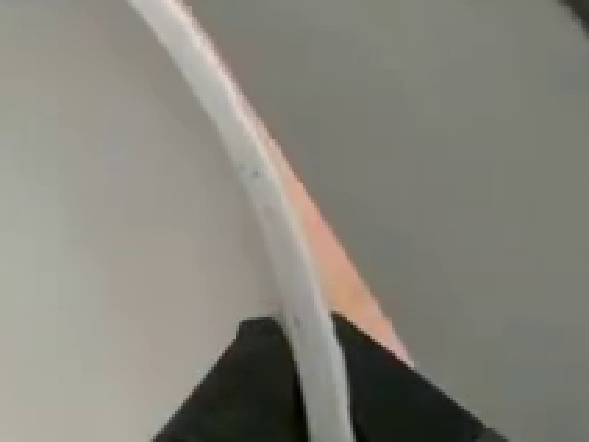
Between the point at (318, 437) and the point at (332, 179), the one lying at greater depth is the point at (332, 179).
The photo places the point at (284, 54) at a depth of 1.65 m.
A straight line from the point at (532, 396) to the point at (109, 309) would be 1.41 m long.
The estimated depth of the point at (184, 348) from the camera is 0.12 m.
